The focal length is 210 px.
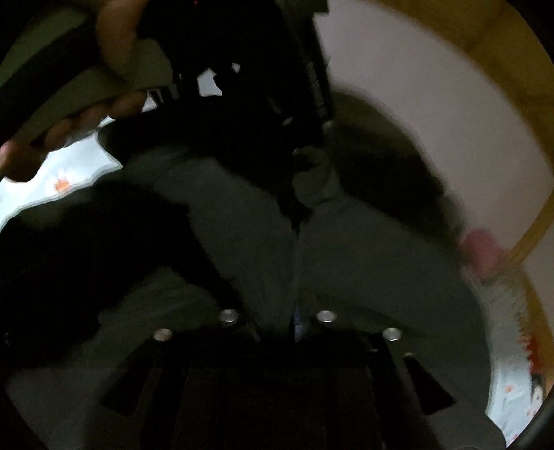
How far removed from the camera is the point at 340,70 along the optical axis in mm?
890

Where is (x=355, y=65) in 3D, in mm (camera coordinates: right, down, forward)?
(404, -848, 837)

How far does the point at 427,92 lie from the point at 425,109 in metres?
0.096

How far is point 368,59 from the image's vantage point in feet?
2.585

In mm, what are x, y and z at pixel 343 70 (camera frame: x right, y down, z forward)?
(346, -828, 882)

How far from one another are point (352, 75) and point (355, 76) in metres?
0.019

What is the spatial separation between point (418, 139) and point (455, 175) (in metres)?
0.283

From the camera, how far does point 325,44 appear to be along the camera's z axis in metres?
0.841

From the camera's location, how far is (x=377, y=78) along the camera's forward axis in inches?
32.32

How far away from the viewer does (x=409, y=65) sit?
2.296ft

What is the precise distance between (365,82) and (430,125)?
403 mm

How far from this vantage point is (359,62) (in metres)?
0.821

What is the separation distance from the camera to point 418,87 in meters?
0.737

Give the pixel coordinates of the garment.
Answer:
(363, 262)

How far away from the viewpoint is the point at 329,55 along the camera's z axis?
2.841 feet
